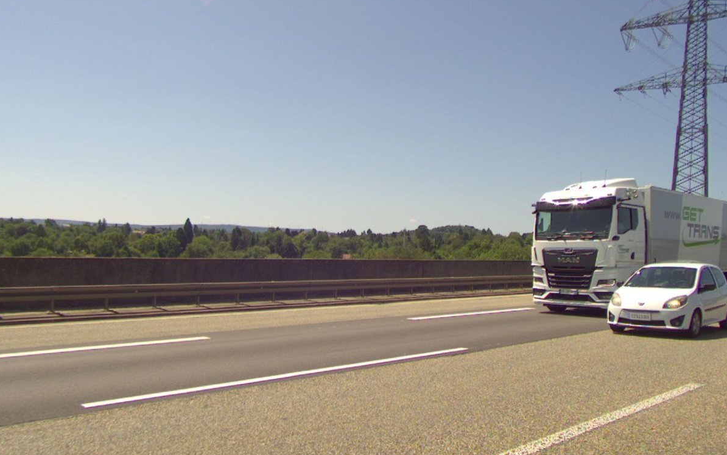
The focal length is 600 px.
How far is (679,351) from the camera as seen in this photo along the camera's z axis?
1025cm

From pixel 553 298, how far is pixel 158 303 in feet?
36.9

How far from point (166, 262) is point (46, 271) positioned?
330cm

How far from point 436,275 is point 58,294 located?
15.9 m

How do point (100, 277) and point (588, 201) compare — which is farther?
point (588, 201)

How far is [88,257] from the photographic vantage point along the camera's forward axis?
50.3 feet

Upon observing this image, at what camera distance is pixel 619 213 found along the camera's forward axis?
16.8 metres

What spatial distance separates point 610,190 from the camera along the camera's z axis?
1708 cm

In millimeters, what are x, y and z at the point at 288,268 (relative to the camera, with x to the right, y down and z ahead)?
(-2527, 1335, 20037)

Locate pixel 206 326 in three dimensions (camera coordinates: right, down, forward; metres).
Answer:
(-3.45, 2.09, 12.98)

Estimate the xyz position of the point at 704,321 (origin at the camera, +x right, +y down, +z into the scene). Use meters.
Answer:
(6.75, 1.83, 12.64)

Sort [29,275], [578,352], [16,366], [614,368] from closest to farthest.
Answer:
1. [16,366]
2. [614,368]
3. [578,352]
4. [29,275]

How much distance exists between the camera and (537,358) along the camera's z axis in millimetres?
9230

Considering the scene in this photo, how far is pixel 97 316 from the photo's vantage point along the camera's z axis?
1371cm

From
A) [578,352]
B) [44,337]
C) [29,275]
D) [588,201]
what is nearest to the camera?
[578,352]

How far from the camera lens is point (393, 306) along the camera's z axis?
19475 millimetres

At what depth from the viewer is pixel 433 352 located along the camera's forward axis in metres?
10.2

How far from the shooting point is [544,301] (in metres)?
17.9

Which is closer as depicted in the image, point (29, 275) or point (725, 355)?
point (725, 355)

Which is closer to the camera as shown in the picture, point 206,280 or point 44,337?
point 44,337

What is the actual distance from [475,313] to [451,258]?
9824 millimetres

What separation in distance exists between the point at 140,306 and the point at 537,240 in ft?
37.3

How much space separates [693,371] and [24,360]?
9291mm
